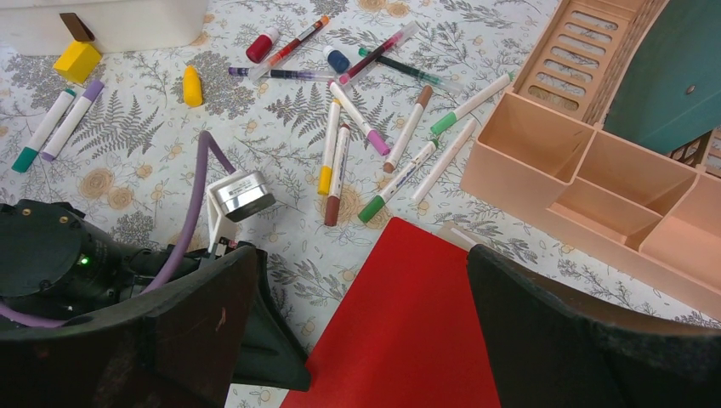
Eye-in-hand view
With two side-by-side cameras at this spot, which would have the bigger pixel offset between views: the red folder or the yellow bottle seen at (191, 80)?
the red folder
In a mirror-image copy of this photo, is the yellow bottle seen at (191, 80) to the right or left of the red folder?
right
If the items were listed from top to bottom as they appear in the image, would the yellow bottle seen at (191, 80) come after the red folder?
no
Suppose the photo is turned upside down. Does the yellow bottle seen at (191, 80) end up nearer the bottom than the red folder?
yes
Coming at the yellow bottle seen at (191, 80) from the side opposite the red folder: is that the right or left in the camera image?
left
